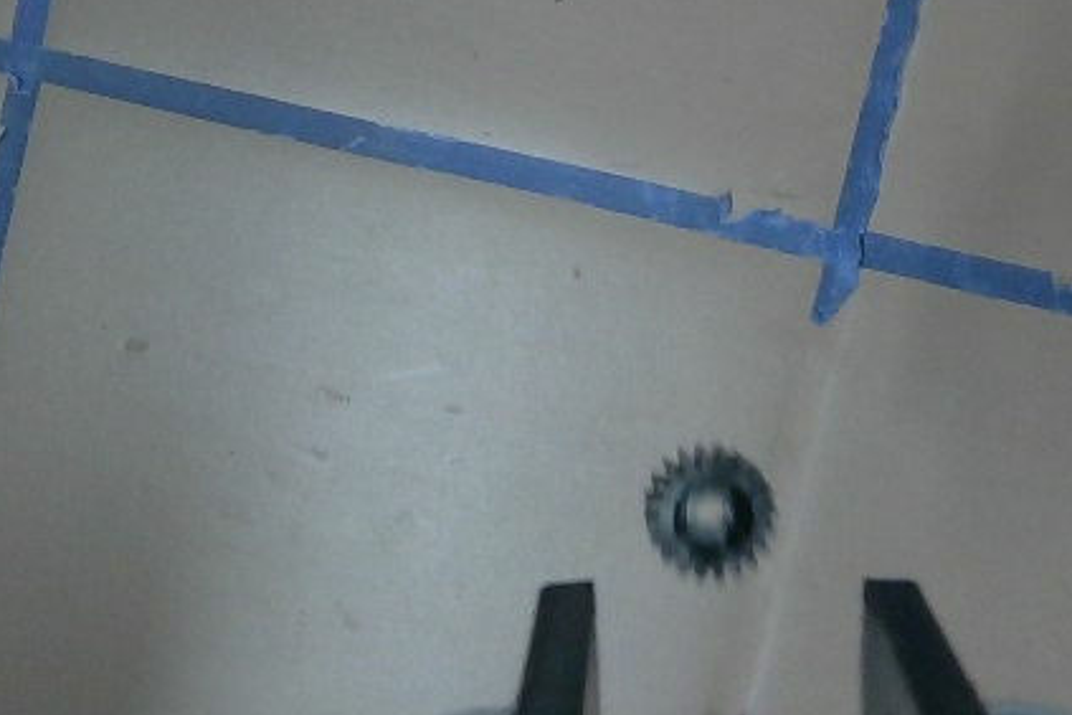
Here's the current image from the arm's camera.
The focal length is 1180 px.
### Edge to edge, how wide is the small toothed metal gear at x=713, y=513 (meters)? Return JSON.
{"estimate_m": 0.035}

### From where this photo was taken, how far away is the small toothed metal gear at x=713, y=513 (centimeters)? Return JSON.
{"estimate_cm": 32.6}

